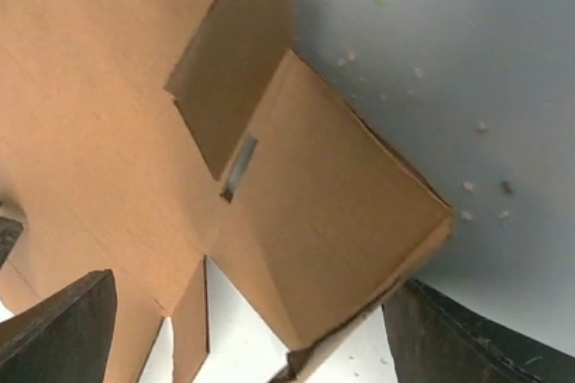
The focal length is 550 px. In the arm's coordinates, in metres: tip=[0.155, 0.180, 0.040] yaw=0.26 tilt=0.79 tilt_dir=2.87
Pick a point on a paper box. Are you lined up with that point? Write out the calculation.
Paper box: pixel (123, 92)
Going straight down, the gripper lands at: (297, 236)
Gap right in the picture ≈ -0.078 m
Gap up in the picture ≈ 0.029 m
Picture right, in the arm's axes = (cos(yaw), sin(yaw)) = (cos(0.26), sin(0.26)) = (0.966, 0.257)
Picture up, in the arm's axes = (-sin(yaw), cos(yaw)) = (-0.257, 0.966)
Move = gap right * picture right + gap up * picture up = -0.078 * (0.966, 0.257) + 0.029 * (-0.257, 0.966) = (-0.083, 0.008) m
Goal = tip + move = (0.155, 0.180) + (-0.083, 0.008) = (0.072, 0.188) m
Length of the move = sqrt((-0.083)^2 + 0.008^2) = 0.083 m
Lined up (within 0.02 m)? 0.083 >= 0.02, so no
